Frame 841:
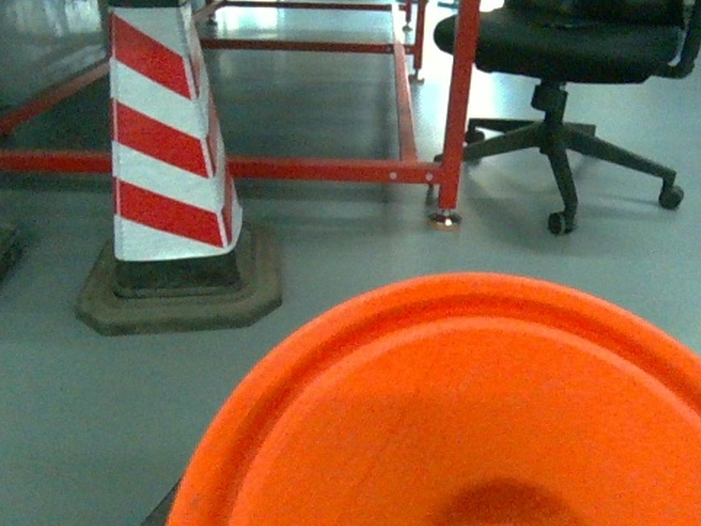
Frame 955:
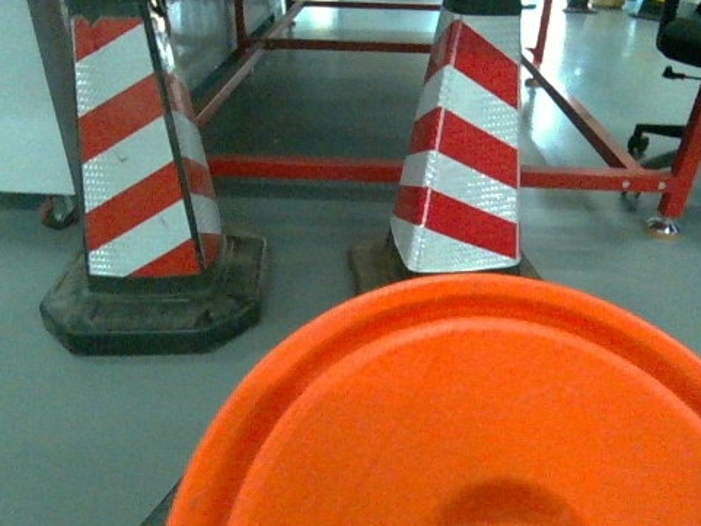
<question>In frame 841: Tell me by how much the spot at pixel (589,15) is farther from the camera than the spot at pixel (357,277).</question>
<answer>31.8cm</answer>
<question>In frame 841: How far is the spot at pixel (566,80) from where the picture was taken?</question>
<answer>120.6cm</answer>
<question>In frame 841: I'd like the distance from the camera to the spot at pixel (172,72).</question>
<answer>93.8cm</answer>
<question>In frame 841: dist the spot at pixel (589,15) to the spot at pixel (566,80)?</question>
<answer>45.0cm</answer>
